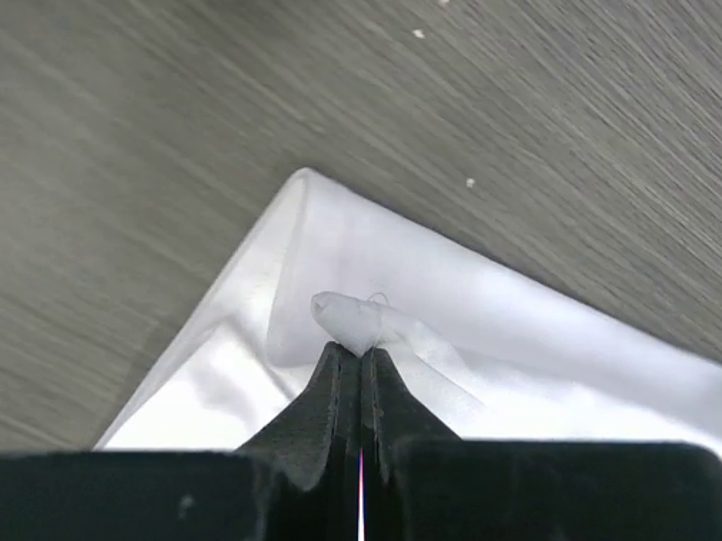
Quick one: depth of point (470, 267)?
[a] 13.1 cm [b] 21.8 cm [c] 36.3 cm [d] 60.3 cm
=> b
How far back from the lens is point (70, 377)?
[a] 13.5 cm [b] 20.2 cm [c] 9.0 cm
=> b
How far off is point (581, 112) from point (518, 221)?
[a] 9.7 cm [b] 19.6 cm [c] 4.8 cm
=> c
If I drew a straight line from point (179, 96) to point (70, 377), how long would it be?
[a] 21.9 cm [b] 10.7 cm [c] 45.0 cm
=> b
